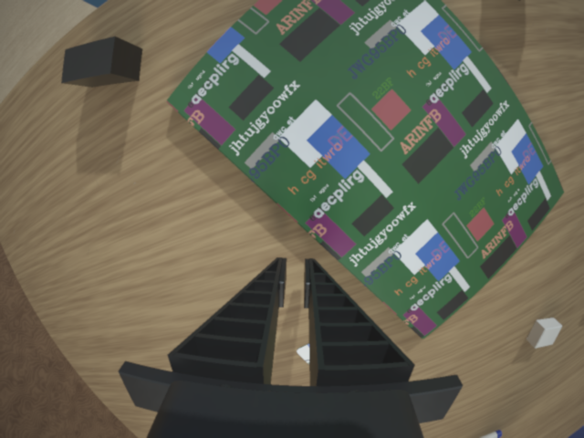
Let me check the distance from the book at (379, 142) to the block at (102, 63). (in mm) Format: JSON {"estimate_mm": 155}
Let me check the distance from the spot at pixel (44, 74) to the spot at pixel (484, 306). (in mm) Format: JSON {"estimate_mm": 386}
Let me check the distance from the spot at pixel (569, 93) to the spot at pixel (157, 117). (in mm) Format: JSON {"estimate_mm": 296}
Let me check the distance from the spot at pixel (541, 275) to the spot at pixel (563, 293). (in mm) Format: JSON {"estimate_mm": 54}
which of the spot at pixel (455, 338) and the book at (379, 142) does the camera see from farther away
Format: JSON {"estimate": "spot at pixel (455, 338)"}
Which one is more distant from the lens: the spot at pixel (157, 117) or the block at (102, 63)? Format: JSON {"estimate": "spot at pixel (157, 117)"}
Of the spot at pixel (563, 293) and the spot at pixel (569, 93), which has the smaller depth? Format: JSON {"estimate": "spot at pixel (569, 93)"}
Is the camera closer to the spot at pixel (541, 275) than to the spot at pixel (44, 74)? Format: JSON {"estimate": false}
